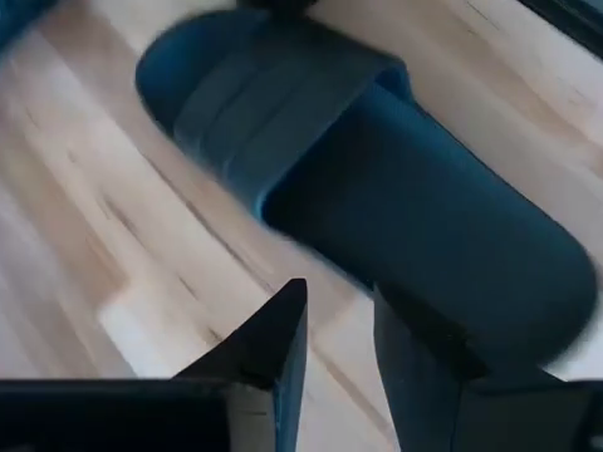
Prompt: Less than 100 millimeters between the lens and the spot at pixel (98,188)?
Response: nope

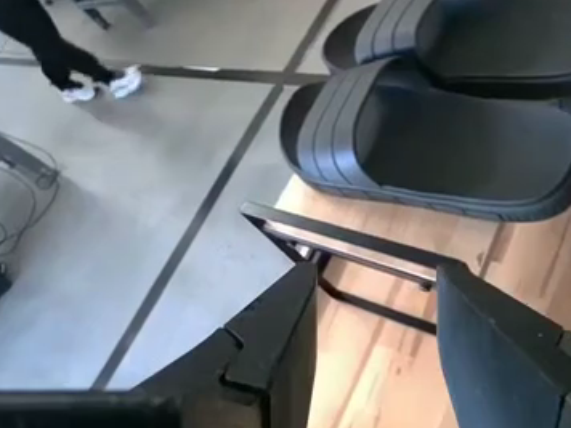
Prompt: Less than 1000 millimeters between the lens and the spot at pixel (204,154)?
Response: nope

